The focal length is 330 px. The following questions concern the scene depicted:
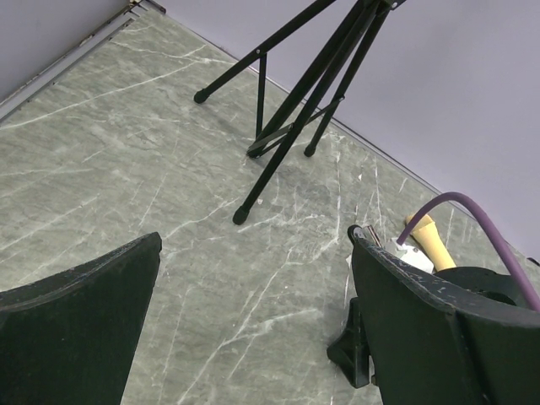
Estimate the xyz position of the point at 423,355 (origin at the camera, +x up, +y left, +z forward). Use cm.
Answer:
(-3.7, -3.8, 8.0)

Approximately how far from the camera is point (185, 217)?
1.438 feet

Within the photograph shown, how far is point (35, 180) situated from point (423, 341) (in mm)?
424

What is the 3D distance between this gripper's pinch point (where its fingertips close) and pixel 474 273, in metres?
0.230

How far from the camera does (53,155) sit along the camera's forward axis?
15.45 inches

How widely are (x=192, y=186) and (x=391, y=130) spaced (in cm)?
46.7

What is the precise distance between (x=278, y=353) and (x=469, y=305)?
0.374 meters

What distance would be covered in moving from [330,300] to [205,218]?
21.8 cm

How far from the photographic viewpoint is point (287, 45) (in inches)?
24.67

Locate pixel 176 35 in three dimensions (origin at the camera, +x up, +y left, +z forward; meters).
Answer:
(0.310, 0.168, 0.599)

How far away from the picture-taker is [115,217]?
1.294ft

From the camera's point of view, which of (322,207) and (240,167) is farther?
(322,207)

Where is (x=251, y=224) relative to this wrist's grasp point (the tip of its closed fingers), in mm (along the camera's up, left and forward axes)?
(-12, 20, 333)

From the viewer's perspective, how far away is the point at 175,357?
354mm

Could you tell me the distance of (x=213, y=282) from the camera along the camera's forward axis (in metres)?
0.415

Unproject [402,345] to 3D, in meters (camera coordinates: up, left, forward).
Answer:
(-0.040, -0.038, 0.092)

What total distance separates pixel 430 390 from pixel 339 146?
24.85 inches

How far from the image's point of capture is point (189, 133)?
0.506 m

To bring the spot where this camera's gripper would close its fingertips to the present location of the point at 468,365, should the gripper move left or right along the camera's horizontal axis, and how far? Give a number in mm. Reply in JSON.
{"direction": "right", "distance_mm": 44}

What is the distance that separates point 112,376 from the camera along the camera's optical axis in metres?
0.105

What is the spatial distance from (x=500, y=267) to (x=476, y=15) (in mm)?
547

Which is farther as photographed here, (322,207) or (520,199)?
(520,199)

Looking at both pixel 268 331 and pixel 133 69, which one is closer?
pixel 268 331

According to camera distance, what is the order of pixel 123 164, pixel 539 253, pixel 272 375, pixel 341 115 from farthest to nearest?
1. pixel 539 253
2. pixel 341 115
3. pixel 123 164
4. pixel 272 375

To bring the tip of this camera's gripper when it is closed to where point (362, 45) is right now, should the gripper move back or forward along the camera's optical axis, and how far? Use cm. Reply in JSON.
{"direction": "forward", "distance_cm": 17.7}

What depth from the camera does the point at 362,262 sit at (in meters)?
0.132

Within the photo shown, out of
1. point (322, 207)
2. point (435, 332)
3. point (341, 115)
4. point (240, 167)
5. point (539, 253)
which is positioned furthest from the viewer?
point (539, 253)
